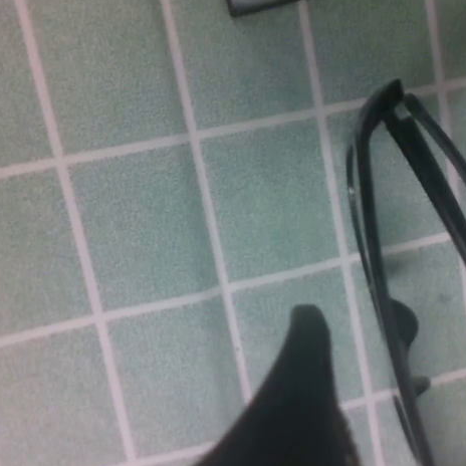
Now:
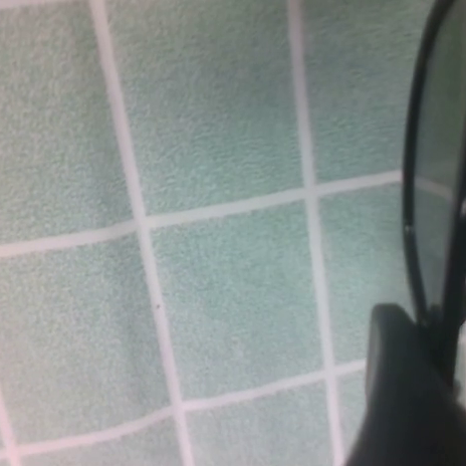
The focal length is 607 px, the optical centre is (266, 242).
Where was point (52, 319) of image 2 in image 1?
[164, 360]
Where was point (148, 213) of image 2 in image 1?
[229, 280]
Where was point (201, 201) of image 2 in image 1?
[266, 270]
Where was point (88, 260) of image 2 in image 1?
[189, 316]
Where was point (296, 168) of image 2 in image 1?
[333, 243]
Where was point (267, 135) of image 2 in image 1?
[311, 221]
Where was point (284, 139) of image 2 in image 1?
[323, 223]
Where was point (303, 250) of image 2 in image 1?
[342, 303]
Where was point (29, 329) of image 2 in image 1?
[149, 368]
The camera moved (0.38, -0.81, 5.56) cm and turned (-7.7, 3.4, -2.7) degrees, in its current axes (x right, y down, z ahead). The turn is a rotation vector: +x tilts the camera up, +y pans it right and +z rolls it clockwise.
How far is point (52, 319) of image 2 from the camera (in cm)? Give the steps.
Match in image 1: (164, 360)
Lens distortion: small
With the camera's turn undone = (164, 360) rotated by (7.7, -3.4, 2.7) degrees = (125, 272)
Parallax in x = 125 - 52 = 73 px
Pixels from centre = 125 - 266 = -141 px
Depth = (focal length · move right - pixels from centre · move ahead) / parallax = (607 · 0.38 - (-141) · 5.56) / 73 = (230.66 - (-783.96)) / 73 = 1014.62 / 73 = 13.9 cm
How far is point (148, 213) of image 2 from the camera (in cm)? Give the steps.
Match in image 1: (229, 280)
Lens distortion: small
With the camera's turn undone = (229, 280) rotated by (7.7, -3.4, 2.7) degrees = (193, 196)
Parallax in x = 193 - 148 = 45 px
Pixels from centre = 193 - 266 = -73 px
Depth = (focal length · move right - pixels from centre · move ahead) / parallax = (607 · 0.38 - (-73) · 5.56) / 45 = (230.66 - (-405.88)) / 45 = 636.54 / 45 = 14.1 cm
